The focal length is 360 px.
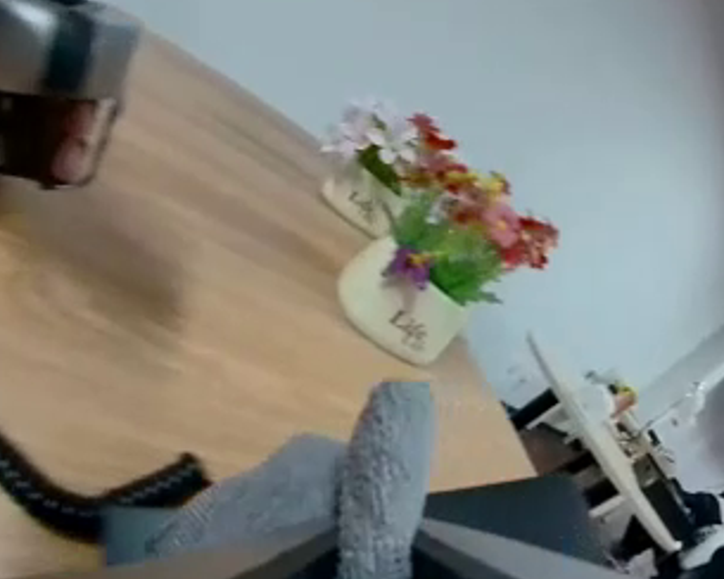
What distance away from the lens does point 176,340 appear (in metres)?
0.185

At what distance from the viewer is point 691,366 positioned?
2553mm

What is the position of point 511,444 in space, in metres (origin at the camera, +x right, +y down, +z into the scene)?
(0.178, 0.181, 0.378)

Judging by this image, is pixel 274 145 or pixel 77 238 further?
pixel 274 145

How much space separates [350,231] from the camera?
0.540 metres

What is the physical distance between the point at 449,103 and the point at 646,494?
1494 mm

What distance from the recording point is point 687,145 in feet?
4.611

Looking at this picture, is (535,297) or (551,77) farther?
(535,297)

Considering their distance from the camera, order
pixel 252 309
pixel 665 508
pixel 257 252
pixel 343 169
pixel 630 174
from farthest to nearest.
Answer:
pixel 630 174, pixel 665 508, pixel 343 169, pixel 257 252, pixel 252 309

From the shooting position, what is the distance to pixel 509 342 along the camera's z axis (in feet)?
6.878

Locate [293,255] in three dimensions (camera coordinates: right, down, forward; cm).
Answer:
(-6.8, -3.5, 35.6)

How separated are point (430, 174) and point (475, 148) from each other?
1220mm

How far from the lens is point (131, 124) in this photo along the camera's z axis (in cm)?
33.3

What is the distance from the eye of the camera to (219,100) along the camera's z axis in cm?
61.3

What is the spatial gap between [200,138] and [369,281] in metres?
0.297

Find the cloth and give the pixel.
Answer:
(378, 494)

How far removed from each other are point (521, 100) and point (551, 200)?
19.64 inches

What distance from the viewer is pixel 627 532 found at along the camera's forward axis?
2057 mm
